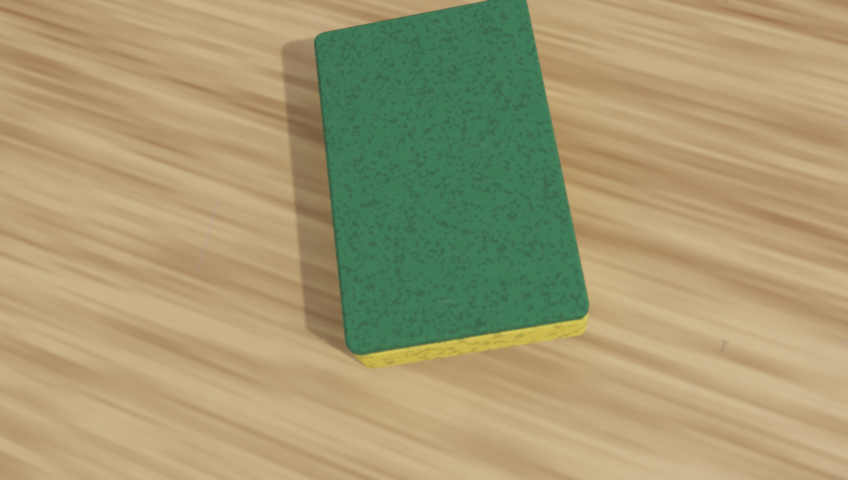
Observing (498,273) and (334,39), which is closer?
(498,273)

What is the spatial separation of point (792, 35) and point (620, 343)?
0.366 feet

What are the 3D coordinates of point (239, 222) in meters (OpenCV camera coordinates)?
(-0.057, -0.005, 0.279)

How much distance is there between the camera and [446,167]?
0.817 feet

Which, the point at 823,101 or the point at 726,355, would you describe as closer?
the point at 726,355

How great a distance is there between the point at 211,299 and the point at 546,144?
0.111 meters

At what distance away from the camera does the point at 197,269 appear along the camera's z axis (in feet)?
0.904

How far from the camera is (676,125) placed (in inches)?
10.64

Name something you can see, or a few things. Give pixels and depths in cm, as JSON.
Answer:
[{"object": "sponge", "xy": [446, 186], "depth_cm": 24.7}]

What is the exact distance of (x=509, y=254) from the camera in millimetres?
238

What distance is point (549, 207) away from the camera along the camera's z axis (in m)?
0.241

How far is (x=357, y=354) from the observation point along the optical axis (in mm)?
238

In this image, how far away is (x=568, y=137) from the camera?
27.4 centimetres

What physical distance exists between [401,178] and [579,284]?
0.057 meters

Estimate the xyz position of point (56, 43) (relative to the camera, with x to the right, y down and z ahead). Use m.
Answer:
(-0.128, -0.068, 0.312)

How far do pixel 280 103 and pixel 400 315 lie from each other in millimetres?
94

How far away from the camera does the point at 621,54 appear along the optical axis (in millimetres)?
281
